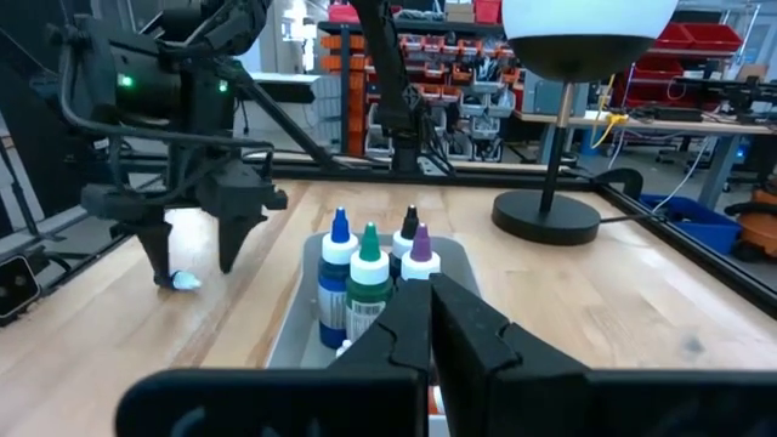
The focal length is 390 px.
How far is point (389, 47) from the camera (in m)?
0.588
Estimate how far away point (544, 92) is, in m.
2.145
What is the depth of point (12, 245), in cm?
208.6
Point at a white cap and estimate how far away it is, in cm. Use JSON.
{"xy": [368, 271], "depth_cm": 27.2}
